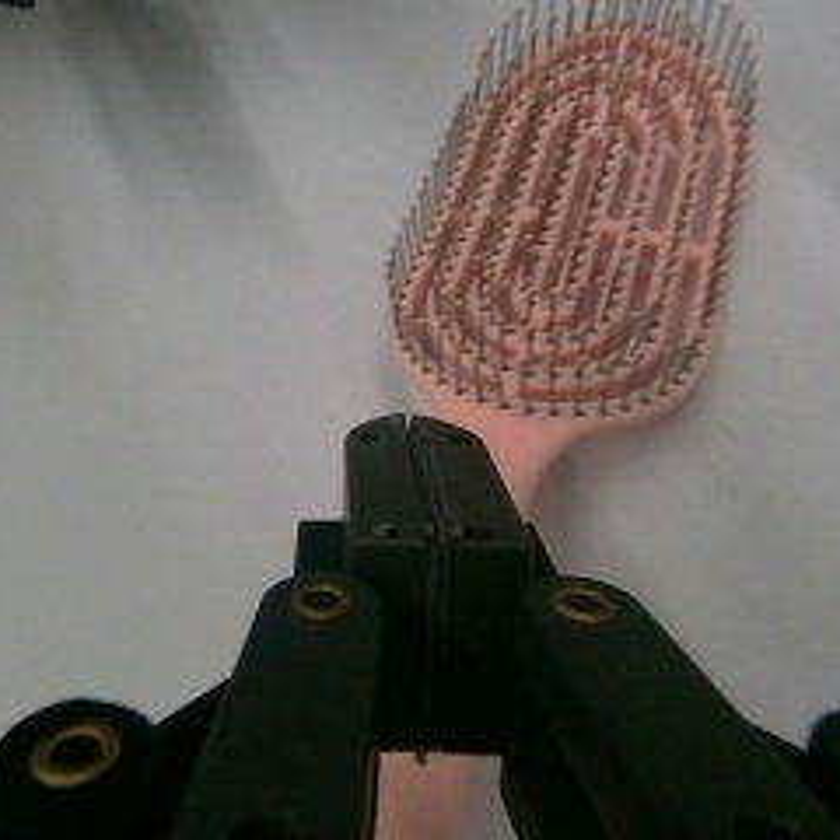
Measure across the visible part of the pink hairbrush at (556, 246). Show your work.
Physical size ≈ 7.9 cm
Endpoints: (407, 219), (724, 278)
Apparent size = √((724 − 407)² + (278 − 219)²) = 322 px
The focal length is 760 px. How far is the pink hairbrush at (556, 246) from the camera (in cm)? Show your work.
Depth = focal length × physical size ÷ apparent size = 760 × 7.9 ÷ 322 = 18.6 cm
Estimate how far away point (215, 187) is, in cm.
22.4
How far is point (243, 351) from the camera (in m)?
0.19
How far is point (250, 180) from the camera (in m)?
0.22
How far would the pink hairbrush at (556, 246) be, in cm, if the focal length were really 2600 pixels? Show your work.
Depth = focal length × physical size ÷ apparent size = 2600 × 7.9 ÷ 322 = 63.8 cm
